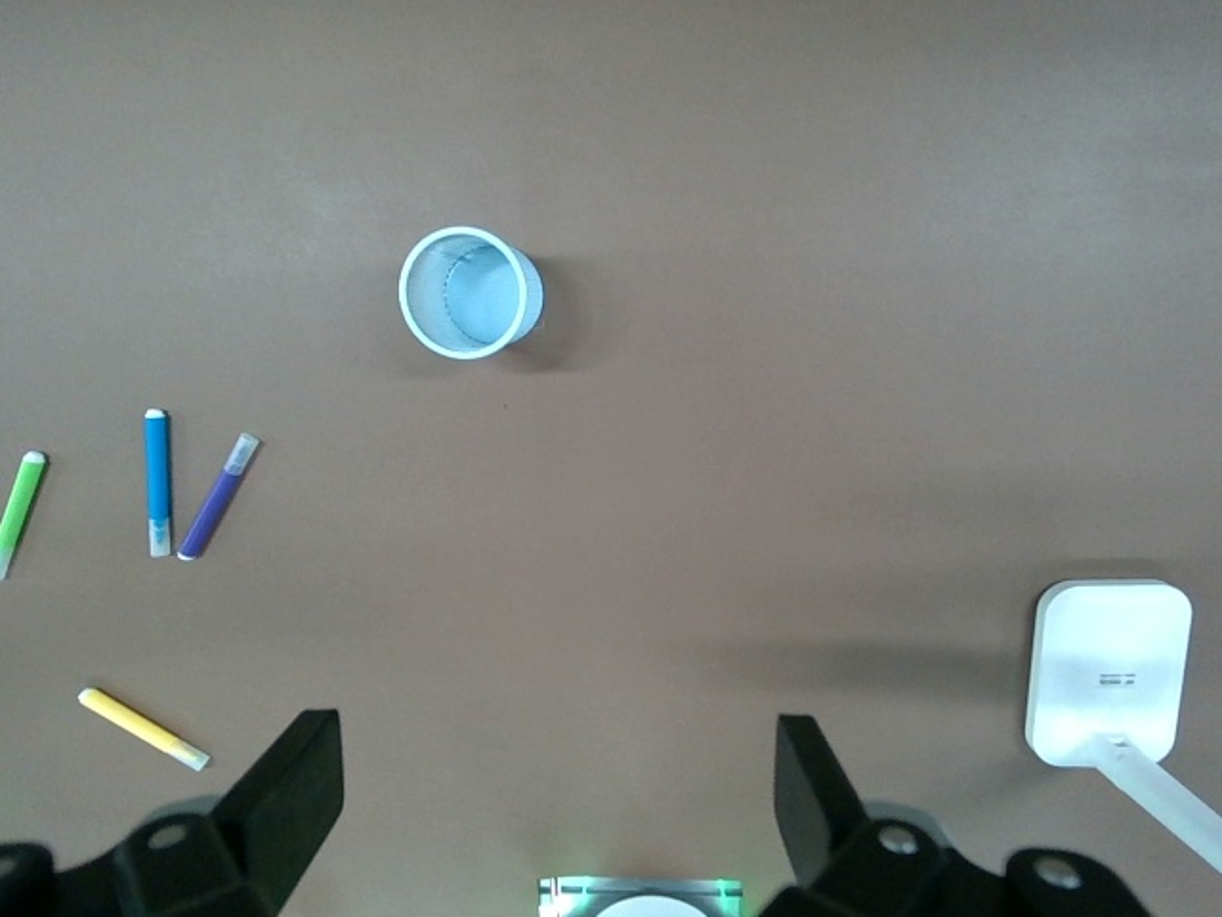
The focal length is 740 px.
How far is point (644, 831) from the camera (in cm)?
69.8
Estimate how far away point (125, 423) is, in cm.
65.1
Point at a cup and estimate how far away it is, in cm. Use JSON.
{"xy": [468, 287], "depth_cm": 60.4}
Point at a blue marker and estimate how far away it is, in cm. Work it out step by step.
Pixel: (155, 419)
Edges: (155, 409), (160, 556)
Size in the image = sqrt((160 - 155)^2 + (556 - 409)^2) = 147 px
Real size: about 13.5 cm
Depth = focal length * real size / size in the image = 740 * 13.5 / 147 = 68.0 cm
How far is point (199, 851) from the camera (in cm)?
10.3
